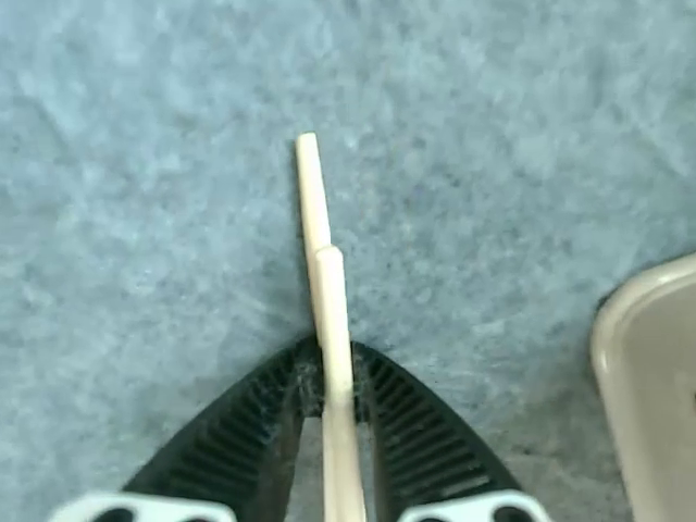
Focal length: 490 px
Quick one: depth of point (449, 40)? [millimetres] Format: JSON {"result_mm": 97}
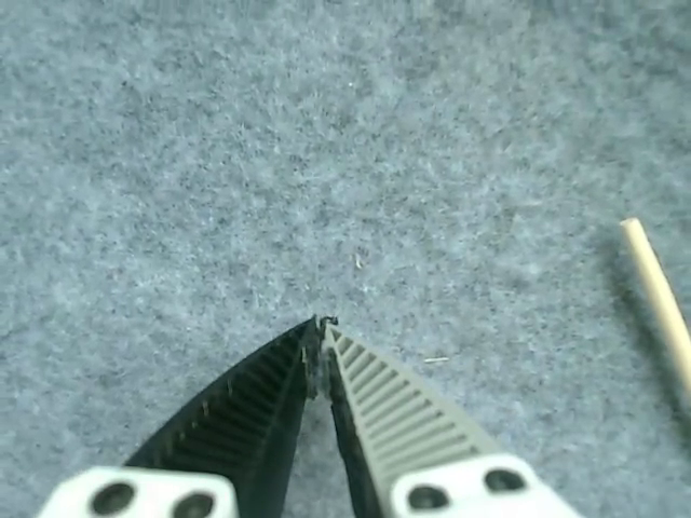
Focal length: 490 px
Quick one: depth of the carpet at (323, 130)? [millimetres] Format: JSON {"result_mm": 124}
